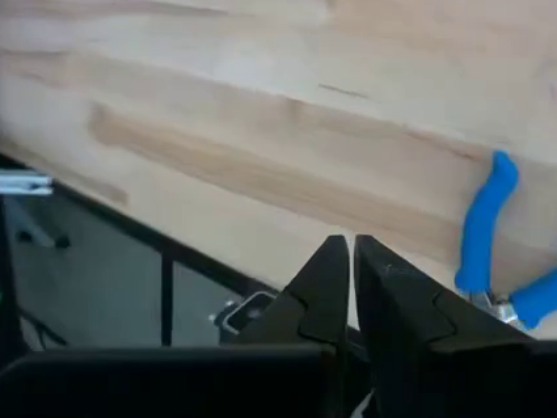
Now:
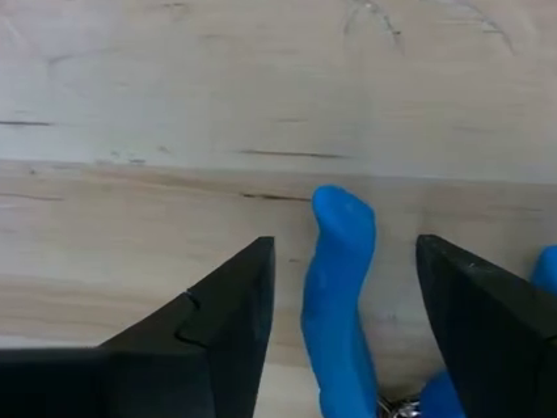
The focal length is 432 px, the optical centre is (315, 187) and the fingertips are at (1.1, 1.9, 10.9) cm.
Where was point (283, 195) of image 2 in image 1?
[474, 156]
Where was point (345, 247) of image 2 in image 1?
[502, 183]
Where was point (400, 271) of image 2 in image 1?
[527, 214]
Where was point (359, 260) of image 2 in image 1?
[507, 191]
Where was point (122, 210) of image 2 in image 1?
[387, 147]
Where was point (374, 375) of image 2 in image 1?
[489, 273]
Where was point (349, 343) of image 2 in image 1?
[485, 245]
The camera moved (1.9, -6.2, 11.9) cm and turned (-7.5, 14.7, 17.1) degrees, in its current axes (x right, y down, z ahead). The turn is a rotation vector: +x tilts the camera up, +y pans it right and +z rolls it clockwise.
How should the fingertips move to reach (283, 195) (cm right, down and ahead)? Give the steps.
Same point in image 1: (474, 156)
Lens distortion: small
Corrected for the turn = (474, 156) rotated by (7.5, -14.7, -17.1) degrees = (337, 74)
Shift in y = 74 - 195 = -121 px
Pixels from centre = 74 - 187 = -113 px
Depth = (focal length * move down - pixels from centre * move ahead) / shift = (432 * (-6.2) - (-113) * 11.9) / (-121) = (-2678.4 - (-1344.7)) / (-121) = -1333.7 / (-121) = 11.0 cm
Right of the camera = (x - centre x) * depth / focal length = (283 - 315) * 11.0 / 432 = -0.8 cm
Down from the camera = (y - centre y) * depth / focal length = (195 - 187) * 11.0 / 432 = 0.2 cm
Offset = (right, down, depth) - fingertips = (-0.8, 0.2, 11.0) - (1.1, 1.9, 10.9) = (-1.9, -1.7, 0.1) cm
Would closing now pinch that exact spot? maybe
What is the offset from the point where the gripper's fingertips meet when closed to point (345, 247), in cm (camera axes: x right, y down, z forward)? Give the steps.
Same point in image 1: (502, 183)
Lens distortion: small
Corrected for the turn = (502, 183) rotated by (7.5, -14.7, -17.1) degrees = (368, 93)
Shift in y = 93 - 247 = -154 px
Pixels from centre = 93 - 187 = -94 px
Depth = (focal length * move down - pixels from centre * move ahead) / shift = (432 * (-6.2) - (-94) * 11.9) / (-154) = (-2678.4 - (-1118.6)) / (-154) = -1559.8 / (-154) = 10.1 cm
Right of the camera = (x - centre x) * depth / focal length = (345 - 315) * 10.1 / 432 = 0.7 cm
Down from the camera = (y - centre y) * depth / focal length = (247 - 187) * 10.1 / 432 = 1.4 cm
Offset = (right, down, depth) - fingertips = (0.7, 1.4, 10.1) - (1.1, 1.9, 10.9) = (-0.4, -0.5, -0.8) cm
Would closing now pinch that exact spot? yes
